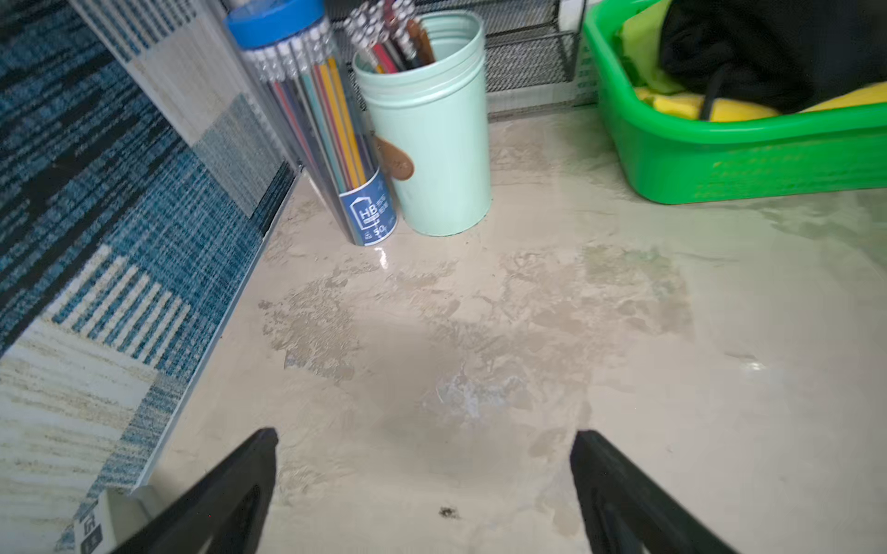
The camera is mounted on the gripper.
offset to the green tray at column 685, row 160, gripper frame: right: 199 mm; up: 50 mm; forward: 195 mm
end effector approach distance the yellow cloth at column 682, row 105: 193 mm
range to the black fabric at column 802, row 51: 176 mm
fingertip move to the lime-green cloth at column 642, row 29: right: 215 mm; up: 152 mm; forward: 328 mm
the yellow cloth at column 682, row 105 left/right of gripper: right
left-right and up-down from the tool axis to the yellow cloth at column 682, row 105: right: 182 mm; up: 87 mm
